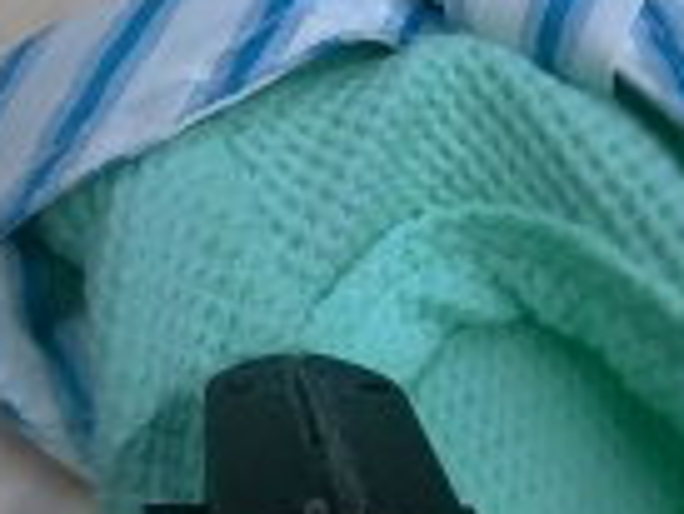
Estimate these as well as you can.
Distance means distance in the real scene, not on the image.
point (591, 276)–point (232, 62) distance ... 4.1 cm
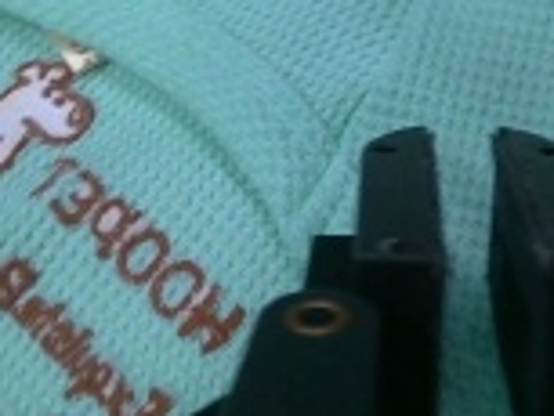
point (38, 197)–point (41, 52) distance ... 3.1 cm
